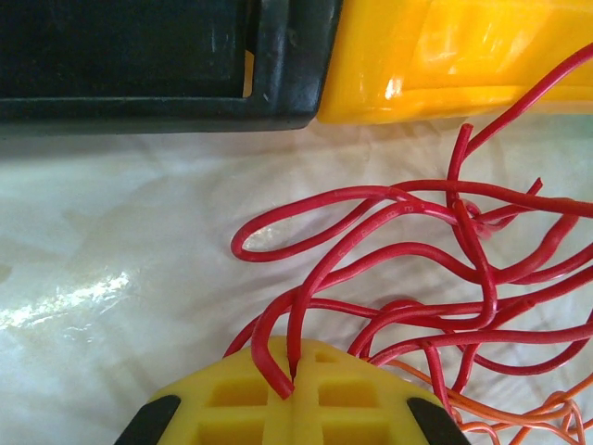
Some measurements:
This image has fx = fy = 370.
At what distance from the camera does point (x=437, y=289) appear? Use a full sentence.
Point (x=437, y=289) appears at a camera distance of 119mm.
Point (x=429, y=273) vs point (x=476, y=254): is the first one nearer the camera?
Nope
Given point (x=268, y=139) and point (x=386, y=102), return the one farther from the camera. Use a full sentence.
Between point (x=386, y=102) and point (x=268, y=139), the one that lies farther from the camera is point (x=268, y=139).
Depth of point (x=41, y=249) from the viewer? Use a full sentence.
The distance from the camera to point (x=41, y=249) is 87mm.
